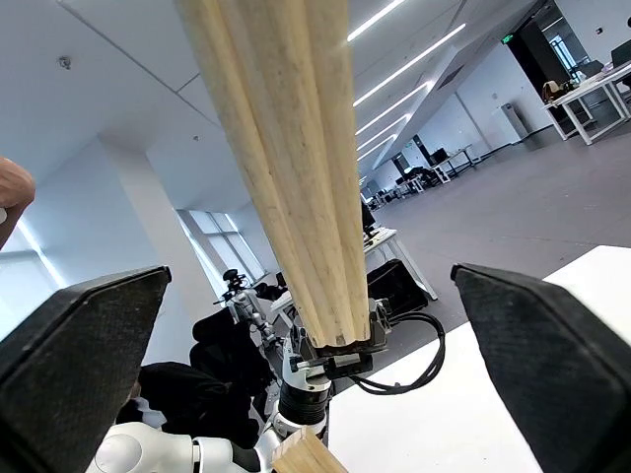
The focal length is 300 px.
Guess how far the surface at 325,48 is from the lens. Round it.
9 centimetres
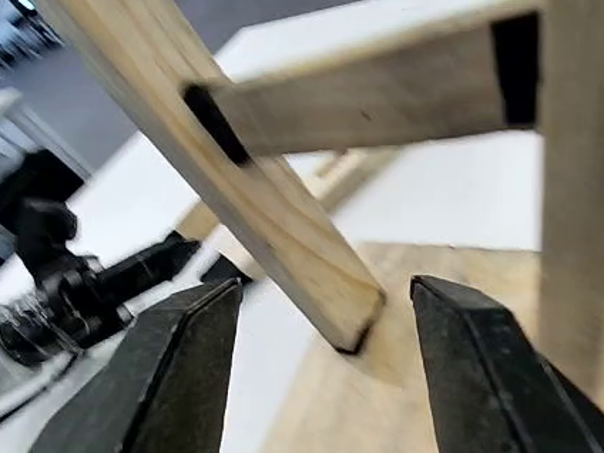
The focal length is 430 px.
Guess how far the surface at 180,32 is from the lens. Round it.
15 centimetres
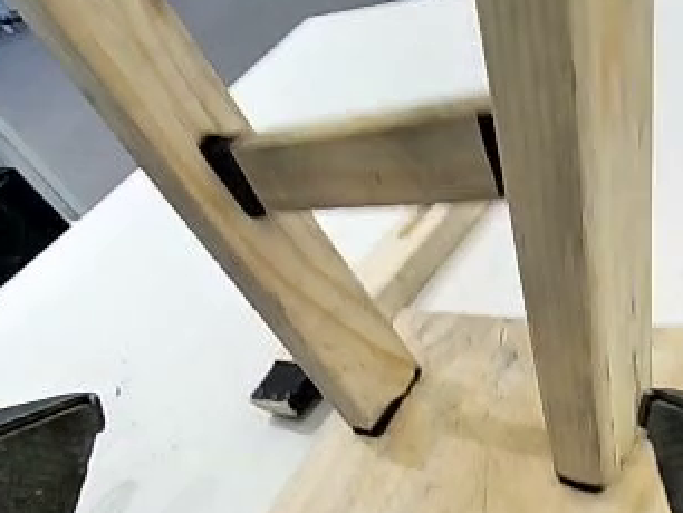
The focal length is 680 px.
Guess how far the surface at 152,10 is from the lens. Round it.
20 centimetres
